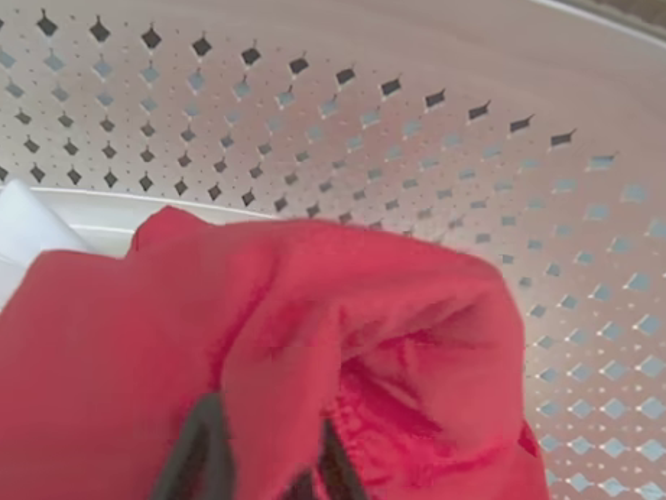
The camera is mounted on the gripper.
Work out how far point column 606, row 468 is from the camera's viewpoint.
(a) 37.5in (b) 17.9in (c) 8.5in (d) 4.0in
(c) 8.5in
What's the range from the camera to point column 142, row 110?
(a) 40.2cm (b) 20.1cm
(b) 20.1cm
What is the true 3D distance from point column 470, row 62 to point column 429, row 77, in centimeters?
1.1cm
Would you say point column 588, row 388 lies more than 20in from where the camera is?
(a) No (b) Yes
(a) No
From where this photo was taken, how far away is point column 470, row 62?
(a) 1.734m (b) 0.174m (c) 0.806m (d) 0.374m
(b) 0.174m
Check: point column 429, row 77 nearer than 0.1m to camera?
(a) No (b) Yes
(a) No
